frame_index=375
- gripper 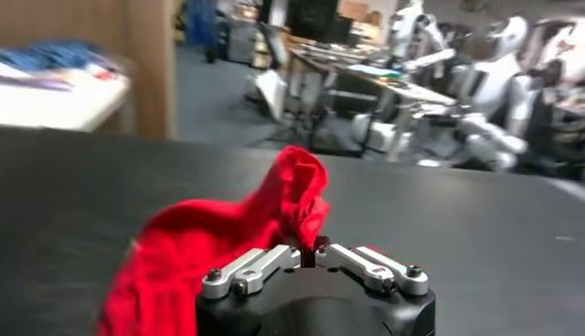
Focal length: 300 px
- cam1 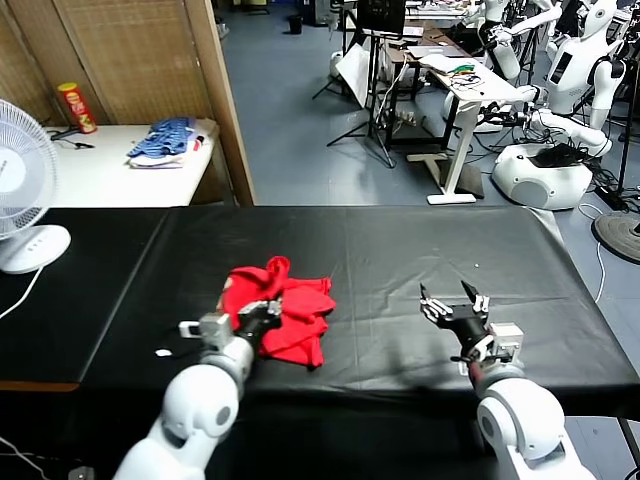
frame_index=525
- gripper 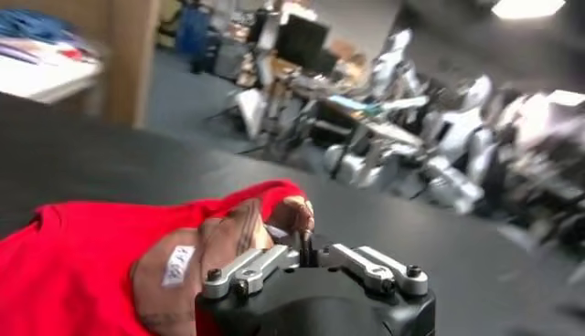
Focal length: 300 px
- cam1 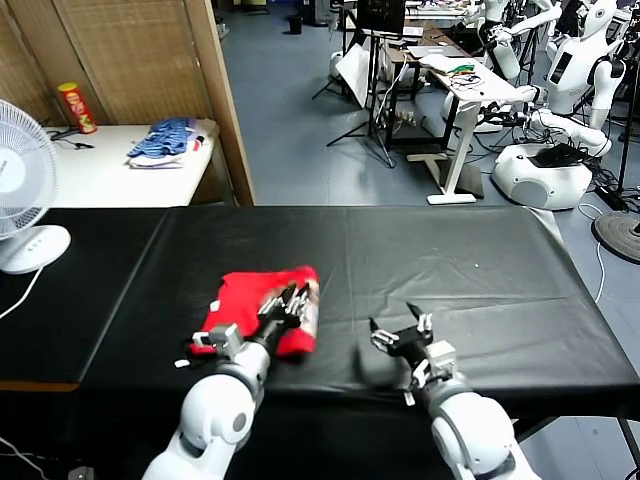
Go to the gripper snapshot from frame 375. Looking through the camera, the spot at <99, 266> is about 12 inches away.
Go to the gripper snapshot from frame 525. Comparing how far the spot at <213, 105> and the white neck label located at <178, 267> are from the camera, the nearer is the white neck label located at <178, 267>.
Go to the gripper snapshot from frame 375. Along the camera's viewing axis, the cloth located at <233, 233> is 12 inches out.
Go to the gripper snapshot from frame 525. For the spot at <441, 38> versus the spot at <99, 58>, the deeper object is the spot at <441, 38>.
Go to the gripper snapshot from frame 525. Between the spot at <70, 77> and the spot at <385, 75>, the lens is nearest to the spot at <70, 77>.
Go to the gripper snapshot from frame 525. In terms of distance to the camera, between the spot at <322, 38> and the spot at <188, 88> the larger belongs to the spot at <188, 88>.
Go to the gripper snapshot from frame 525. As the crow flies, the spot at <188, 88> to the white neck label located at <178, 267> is 175 inches.
